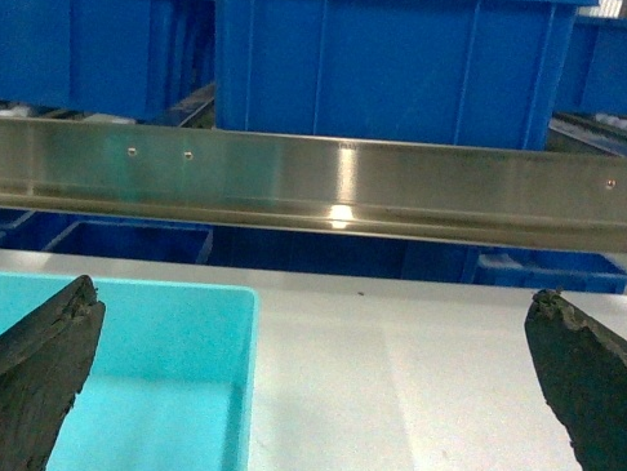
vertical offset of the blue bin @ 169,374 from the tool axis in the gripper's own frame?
Down by 11.5 inches.
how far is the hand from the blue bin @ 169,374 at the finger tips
Approx. 14.7 inches.
